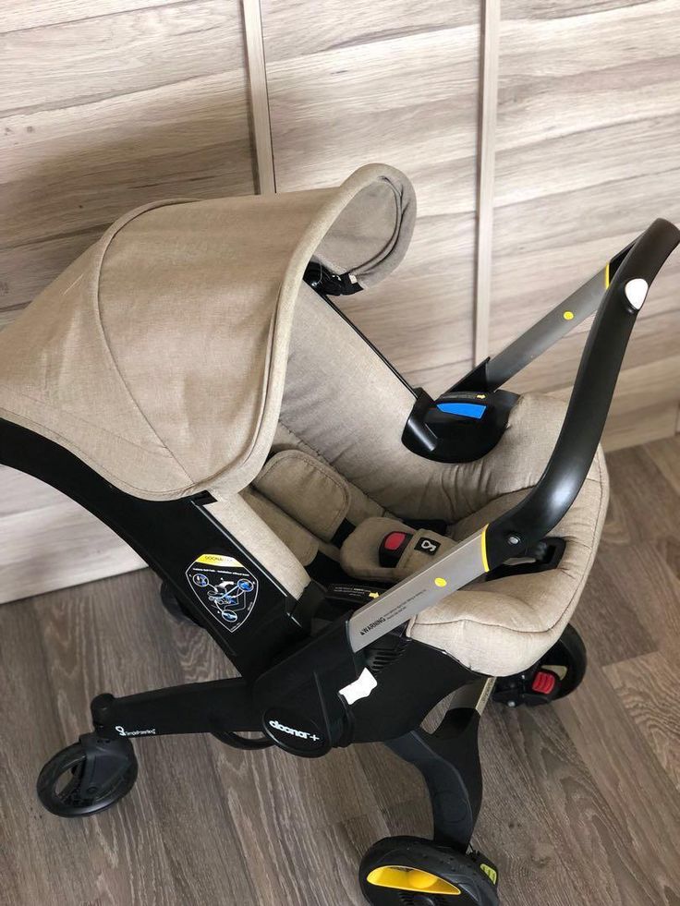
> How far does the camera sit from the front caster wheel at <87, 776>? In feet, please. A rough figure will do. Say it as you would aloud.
Seven feet
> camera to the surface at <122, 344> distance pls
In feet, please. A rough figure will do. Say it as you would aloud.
Six feet
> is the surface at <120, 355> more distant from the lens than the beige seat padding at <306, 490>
No
